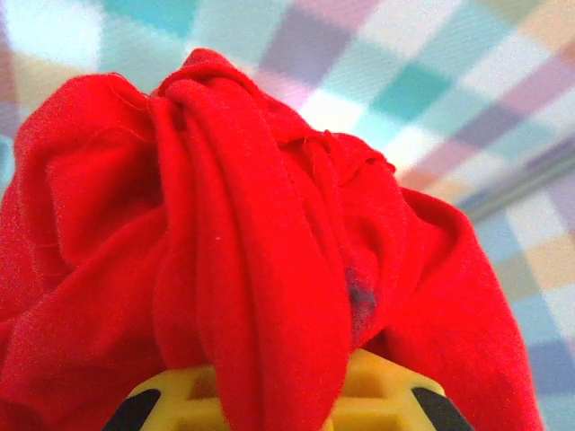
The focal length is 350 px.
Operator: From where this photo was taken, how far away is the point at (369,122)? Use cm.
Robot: 53.9 centimetres
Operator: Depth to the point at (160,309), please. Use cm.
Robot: 7.0 centimetres
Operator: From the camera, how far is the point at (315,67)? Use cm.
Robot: 44.5 centimetres
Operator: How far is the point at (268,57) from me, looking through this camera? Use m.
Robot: 0.425 metres
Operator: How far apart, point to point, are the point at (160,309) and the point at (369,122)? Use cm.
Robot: 52.2 centimetres
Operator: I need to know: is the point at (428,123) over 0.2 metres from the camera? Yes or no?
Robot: Yes
